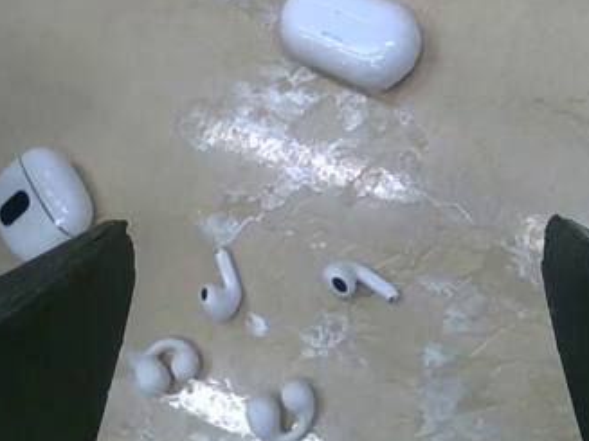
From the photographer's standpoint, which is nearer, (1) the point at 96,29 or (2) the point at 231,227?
(2) the point at 231,227

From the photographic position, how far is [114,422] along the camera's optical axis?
1.078ft

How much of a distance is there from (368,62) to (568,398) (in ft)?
0.502

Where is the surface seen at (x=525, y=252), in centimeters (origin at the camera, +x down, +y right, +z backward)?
(1.3, 9.1, -27.7)

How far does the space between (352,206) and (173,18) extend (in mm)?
141

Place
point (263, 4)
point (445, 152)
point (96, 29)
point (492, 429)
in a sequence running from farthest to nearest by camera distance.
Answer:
point (96, 29), point (263, 4), point (445, 152), point (492, 429)

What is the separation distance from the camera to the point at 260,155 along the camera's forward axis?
1.075 ft

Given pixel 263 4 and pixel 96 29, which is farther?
pixel 96 29

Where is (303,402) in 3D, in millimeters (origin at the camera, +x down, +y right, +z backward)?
(72, 4, -292)

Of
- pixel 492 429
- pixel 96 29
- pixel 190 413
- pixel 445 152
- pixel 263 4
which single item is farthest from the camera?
pixel 96 29

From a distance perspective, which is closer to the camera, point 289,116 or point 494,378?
point 494,378

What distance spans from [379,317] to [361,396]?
1.26 inches

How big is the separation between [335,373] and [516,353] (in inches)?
2.86

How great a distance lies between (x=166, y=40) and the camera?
0.360m

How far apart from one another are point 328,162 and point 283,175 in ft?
0.071

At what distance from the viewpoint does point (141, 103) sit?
0.357 meters

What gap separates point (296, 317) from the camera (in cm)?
30.7

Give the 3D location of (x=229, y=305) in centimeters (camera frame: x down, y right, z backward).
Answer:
(3.5, -2.7, -31.0)

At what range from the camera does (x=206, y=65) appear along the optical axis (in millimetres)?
348

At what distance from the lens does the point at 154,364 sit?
1.031 feet

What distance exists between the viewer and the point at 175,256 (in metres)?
0.333

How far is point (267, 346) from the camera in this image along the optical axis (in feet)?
1.013
